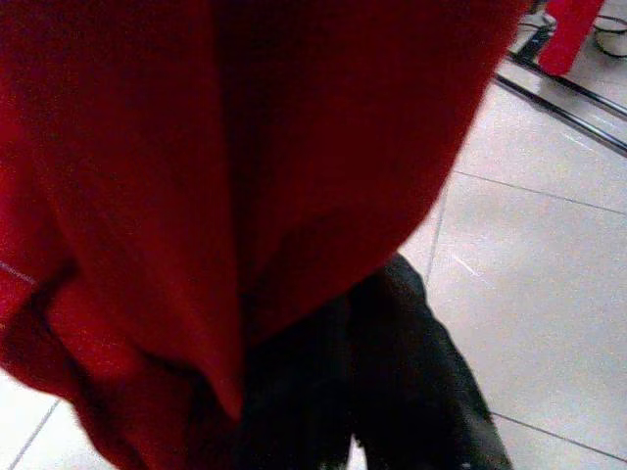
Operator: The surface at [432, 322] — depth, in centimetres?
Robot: 6.2 cm
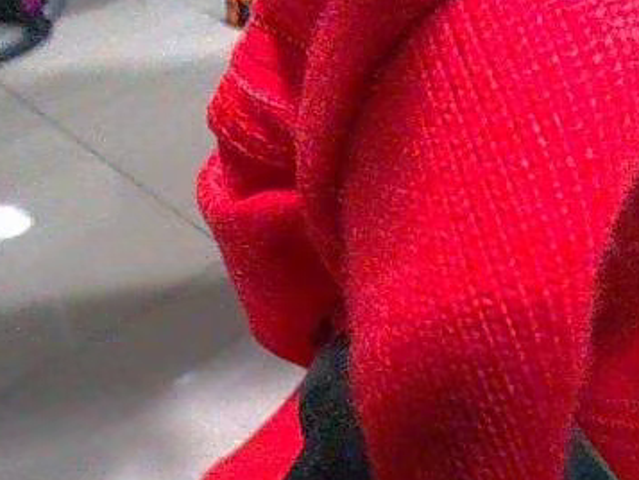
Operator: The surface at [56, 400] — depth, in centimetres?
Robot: 95.6 cm
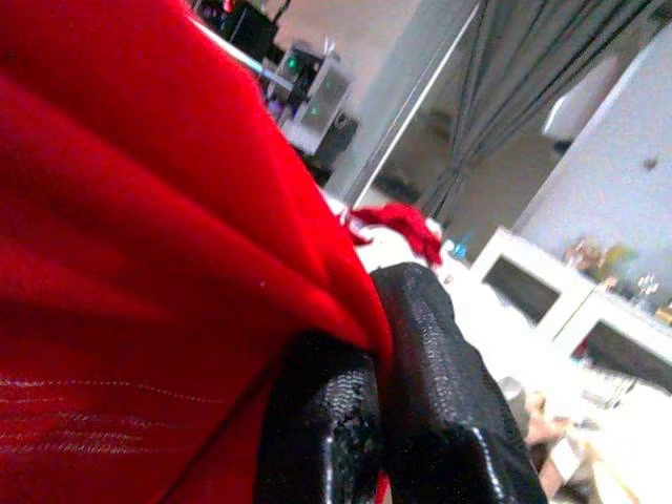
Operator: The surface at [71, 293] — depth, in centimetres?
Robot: 6.1 cm
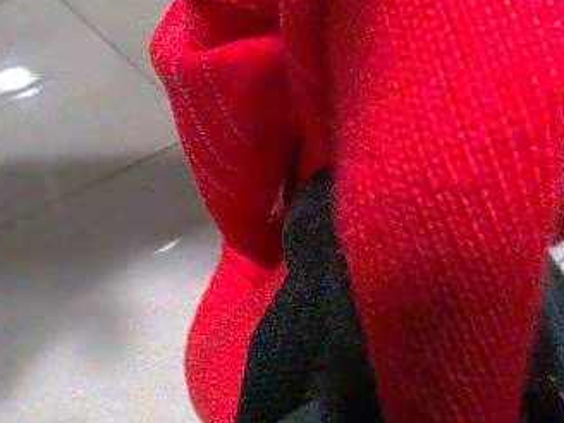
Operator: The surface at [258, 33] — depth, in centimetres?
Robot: 9.3 cm
